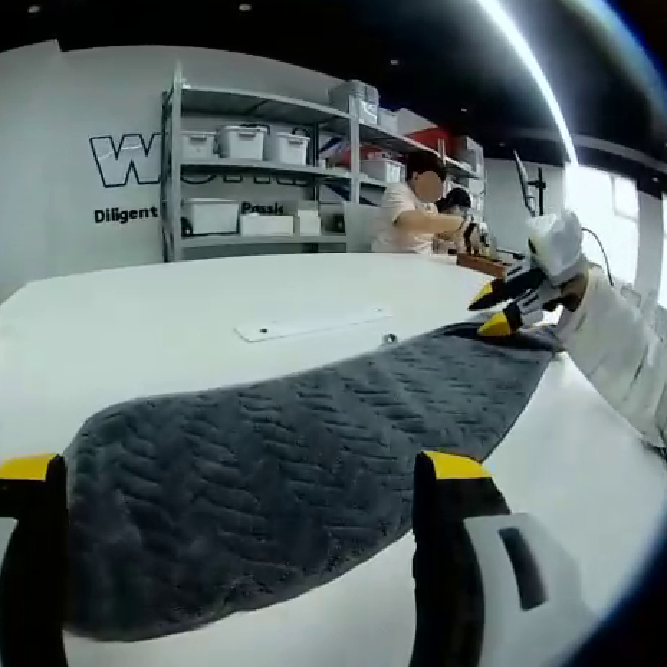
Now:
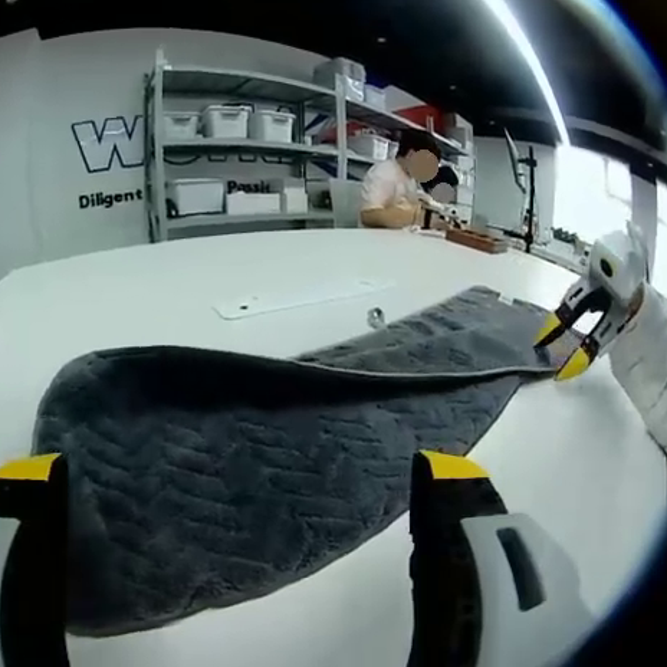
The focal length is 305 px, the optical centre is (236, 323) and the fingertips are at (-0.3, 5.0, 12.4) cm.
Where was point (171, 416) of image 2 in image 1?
[202, 433]
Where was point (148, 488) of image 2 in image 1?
[181, 499]
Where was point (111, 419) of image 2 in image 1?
[143, 435]
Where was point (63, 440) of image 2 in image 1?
[97, 454]
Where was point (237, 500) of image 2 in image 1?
[266, 511]
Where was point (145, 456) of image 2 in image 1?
[177, 470]
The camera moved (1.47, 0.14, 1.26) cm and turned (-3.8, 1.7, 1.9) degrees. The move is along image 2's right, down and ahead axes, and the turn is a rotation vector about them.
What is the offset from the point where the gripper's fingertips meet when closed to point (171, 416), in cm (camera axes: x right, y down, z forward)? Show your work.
In image 1: (202, 433)
Lens distortion: small
Without the rotation = (202, 433) rotated by (3.8, -1.7, -1.9) degrees = (197, 412)
Shift in x = 197 - 171 = 26 px
Pixels from centre = 197 - 236 = -39 px
Depth = (focal length * move right - pixels from centre * move ahead) / shift = (305 * 1.47 - (-39) * 1.26) / 26 = (448.35 - (-49.14)) / 26 = 497.49 / 26 = 19.1 cm
Right of the camera: about -4.3 cm
Down from the camera: about 6.1 cm
Offset = (right, down, depth) - fingertips = (-4.3, 6.1, 19.1) - (-0.3, 5.0, 12.4) = (-4.0, 1.1, 6.7) cm
If I closed now, would that point be between the fingertips? no
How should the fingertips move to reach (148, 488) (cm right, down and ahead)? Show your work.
In image 1: (181, 499)
Lens distortion: too large to triangulate
Depth by eye: about 14.1 cm
Right of the camera: about -4.7 cm
Down from the camera: about 8.8 cm
Offset = (right, down, depth) - fingertips = (-4.7, 8.8, 14.1) - (-0.3, 5.0, 12.4) = (-4.4, 3.8, 1.7) cm
If I closed now, would that point be between the fingertips? no
